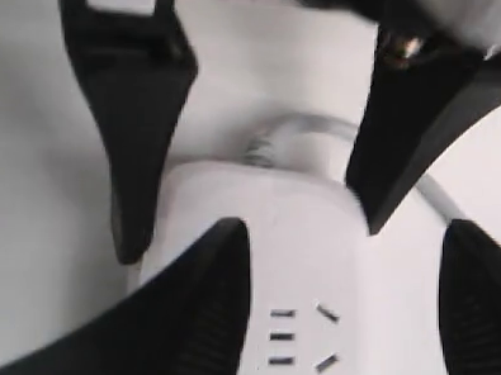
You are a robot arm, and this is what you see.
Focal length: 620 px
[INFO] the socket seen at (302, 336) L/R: left
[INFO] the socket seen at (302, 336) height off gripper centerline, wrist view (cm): 5 down
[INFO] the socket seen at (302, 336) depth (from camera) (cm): 19
